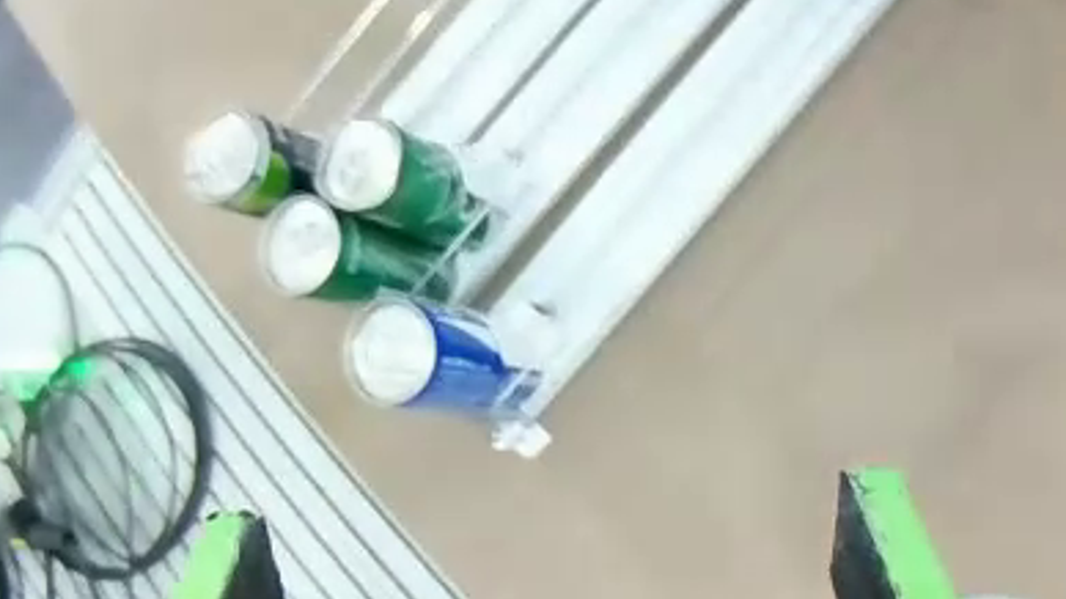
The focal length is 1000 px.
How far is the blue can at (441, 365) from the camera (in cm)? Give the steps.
Actual size ≈ 4.8 cm
Opposite edges: (437, 407), (447, 309)
Size in the image = √((447 - 437)² + (407 - 309)²) = 99 px
Depth = focal length × actual size / size in the image = 1000 × 4.8 / 99 = 48.5 cm
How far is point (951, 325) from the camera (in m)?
0.518
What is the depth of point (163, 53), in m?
0.738
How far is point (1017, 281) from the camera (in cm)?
51.0
